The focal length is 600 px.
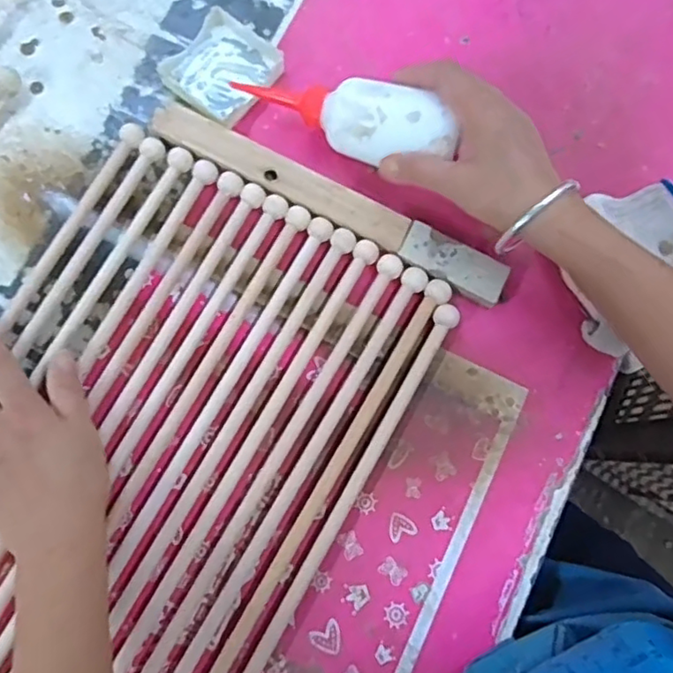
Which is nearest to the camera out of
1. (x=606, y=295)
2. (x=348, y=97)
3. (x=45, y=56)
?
(x=606, y=295)

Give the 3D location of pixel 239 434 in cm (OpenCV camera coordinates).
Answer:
(-7.0, 7.1, 43.7)

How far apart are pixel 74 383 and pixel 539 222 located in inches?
12.97

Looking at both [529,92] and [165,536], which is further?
[529,92]

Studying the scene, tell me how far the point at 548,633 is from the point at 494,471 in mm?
109

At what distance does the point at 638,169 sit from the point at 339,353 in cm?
28.3

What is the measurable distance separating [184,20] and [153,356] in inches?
11.06

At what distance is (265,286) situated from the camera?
1.499ft

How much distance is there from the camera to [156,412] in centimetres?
43.7

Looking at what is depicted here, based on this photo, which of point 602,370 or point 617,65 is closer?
point 602,370

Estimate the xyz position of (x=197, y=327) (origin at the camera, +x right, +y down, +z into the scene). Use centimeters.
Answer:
(-10.4, -0.7, 45.0)

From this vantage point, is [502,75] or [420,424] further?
[502,75]

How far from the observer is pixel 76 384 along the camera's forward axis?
1.369ft

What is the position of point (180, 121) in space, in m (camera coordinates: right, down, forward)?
(-0.118, -0.163, 0.458)

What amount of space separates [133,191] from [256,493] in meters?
0.248

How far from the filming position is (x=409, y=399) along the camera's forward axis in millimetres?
444

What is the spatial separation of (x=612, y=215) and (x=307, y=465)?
0.982 feet

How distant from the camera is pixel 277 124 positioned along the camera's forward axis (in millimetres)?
488

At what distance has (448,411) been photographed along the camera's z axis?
0.447 meters

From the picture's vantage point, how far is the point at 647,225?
0.461 meters

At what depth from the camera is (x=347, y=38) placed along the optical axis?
1.641 feet

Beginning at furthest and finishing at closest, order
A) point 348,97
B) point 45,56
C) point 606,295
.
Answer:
point 45,56 > point 348,97 > point 606,295

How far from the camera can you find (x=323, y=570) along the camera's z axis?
1.385ft
